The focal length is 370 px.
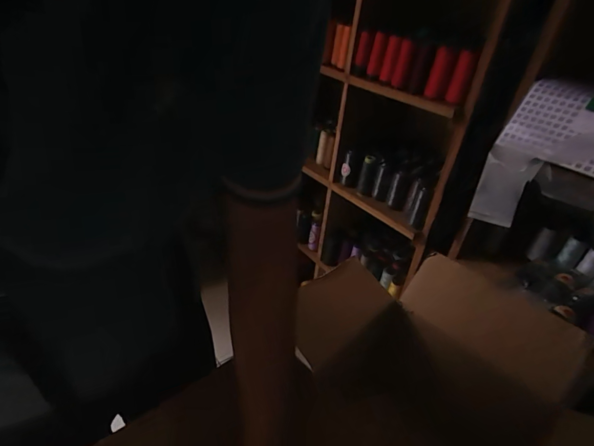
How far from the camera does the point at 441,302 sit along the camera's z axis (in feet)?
2.276

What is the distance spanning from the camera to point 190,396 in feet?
1.312

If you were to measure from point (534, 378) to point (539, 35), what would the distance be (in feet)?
1.833

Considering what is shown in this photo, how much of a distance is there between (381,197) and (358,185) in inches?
3.09

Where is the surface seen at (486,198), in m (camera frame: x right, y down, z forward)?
(0.341, -0.044, 0.660)

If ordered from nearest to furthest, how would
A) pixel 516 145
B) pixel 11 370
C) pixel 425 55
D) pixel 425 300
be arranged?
pixel 11 370 < pixel 516 145 < pixel 425 300 < pixel 425 55

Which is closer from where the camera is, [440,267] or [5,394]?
[5,394]

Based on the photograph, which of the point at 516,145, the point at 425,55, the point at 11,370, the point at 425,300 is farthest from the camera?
the point at 425,55

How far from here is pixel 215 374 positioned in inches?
15.83

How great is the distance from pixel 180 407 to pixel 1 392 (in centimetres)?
16.4

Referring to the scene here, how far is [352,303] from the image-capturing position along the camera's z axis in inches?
29.18

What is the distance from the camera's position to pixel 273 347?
33.6 centimetres

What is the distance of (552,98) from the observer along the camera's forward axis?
61.1 cm

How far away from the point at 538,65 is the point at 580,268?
1.493ft

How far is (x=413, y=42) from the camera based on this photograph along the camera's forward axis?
800 millimetres

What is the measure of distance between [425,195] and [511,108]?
29.7 cm

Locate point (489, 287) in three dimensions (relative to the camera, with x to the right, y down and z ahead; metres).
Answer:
(0.343, 0.115, 0.651)

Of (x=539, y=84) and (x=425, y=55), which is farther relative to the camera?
(x=425, y=55)

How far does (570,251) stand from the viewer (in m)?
0.811

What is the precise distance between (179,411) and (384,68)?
2.647 feet

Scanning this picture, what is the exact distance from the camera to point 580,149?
57.3 cm

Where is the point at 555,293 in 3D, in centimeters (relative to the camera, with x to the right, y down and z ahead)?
(54.7, 14.9, 77.5)
